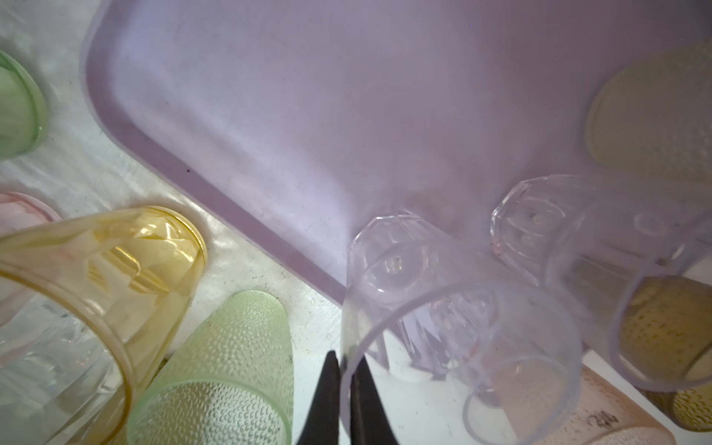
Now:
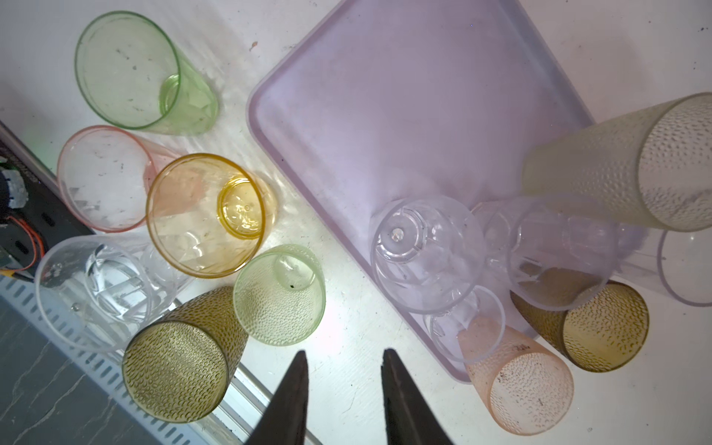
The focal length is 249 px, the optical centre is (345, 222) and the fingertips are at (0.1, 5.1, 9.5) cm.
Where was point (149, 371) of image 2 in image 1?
out of view
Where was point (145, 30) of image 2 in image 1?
out of view
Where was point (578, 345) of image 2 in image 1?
[693, 394]
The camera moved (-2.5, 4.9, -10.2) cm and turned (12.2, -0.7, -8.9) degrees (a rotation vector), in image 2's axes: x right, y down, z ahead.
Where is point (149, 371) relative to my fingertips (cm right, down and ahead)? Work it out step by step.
Match in image 1: out of view, so can't triangulate
Depth by eye ≈ 18.5 cm
Right of the camera ≈ -14.5 cm
Down from the camera ≈ 10.4 cm
From the fingertips = (right, down, depth) - fingertips = (-14.5, 10.4, 18.5) - (0.1, 5.1, 9.5) = (-14.6, 5.3, 9.0) cm
Between the fingers? no
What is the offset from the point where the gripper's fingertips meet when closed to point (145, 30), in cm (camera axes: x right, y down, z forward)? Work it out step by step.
Match in image 1: out of view, so can't triangulate
Depth by eye ≈ 18.2 cm
Right of the camera ≈ -14.6 cm
Down from the camera ≈ -13.1 cm
From the fingertips = (right, down, depth) - fingertips = (-14.6, -13.1, 18.2) - (0.1, 5.1, 9.5) = (-14.7, -18.2, 8.7) cm
Between the fingers? no
